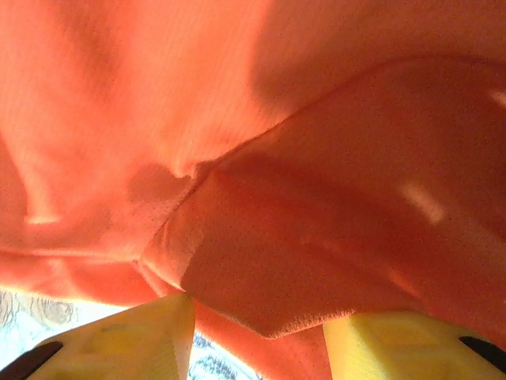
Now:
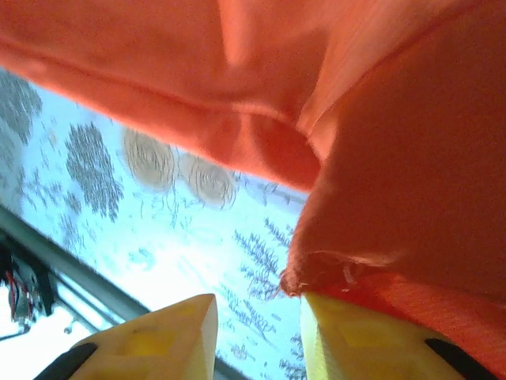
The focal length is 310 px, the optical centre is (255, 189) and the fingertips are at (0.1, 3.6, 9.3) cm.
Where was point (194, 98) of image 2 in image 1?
[9, 248]
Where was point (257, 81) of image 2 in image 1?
[68, 230]
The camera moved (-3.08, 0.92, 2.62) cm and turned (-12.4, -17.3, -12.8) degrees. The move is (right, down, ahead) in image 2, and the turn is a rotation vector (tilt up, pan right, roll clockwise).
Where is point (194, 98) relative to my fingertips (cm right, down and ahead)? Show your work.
In image 1: (9, 248)
Lens distortion: small
Corrected for the turn = (9, 248) rotated by (12.4, 17.3, 12.8) degrees = (136, 139)
Shift in x = 136 − 194 = -58 px
Pixels from centre = 136 − 255 = -119 px
Depth = (focal length × move right − pixels from centre × move ahead) / shift = (310 × (-3.08) − (-119) × 2.62) / (-58) = (-954.8 − (-311.78)) / (-58) = -643.02 / (-58) = 11.1 cm
Right of the camera = (x − centre x) × depth / focal length = (194 − 255) × 11.1 / 310 = -2.2 cm
Down from the camera = (y − centre y) × depth / focal length = (98 − 189) × 11.1 / 310 = -3.3 cm
From the fingertips = (right, down, depth) − fingertips = (-2.2, -3.3, 11.1) − (0.1, 3.6, 9.3) = (-2.3, -6.9, 1.8) cm
Between the fingers? no
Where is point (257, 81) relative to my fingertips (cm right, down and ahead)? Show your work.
In image 1: (68, 230)
Lens distortion: small
Corrected for the turn = (68, 230) rotated by (12.4, 17.3, 12.8) degrees = (181, 134)
Shift in x = 181 − 257 = -76 px
Pixels from centre = 181 − 255 = -74 px
Depth = (focal length × move right − pixels from centre × move ahead) / shift = (310 × (-3.08) − (-74) × 2.62) / (-76) = (-954.8 − (-193.88)) / (-76) = -760.92 / (-76) = 10.0 cm
Right of the camera = (x − centre x) × depth / focal length = (257 − 255) × 10.0 / 310 = 0.1 cm
Down from the camera = (y − centre y) × depth / focal length = (81 − 189) × 10.0 / 310 = -3.5 cm
From the fingertips = (right, down, depth) − fingertips = (0.1, -3.5, 10.0) − (0.1, 3.6, 9.3) = (0.0, -7.1, 0.7) cm
Between the fingers? no
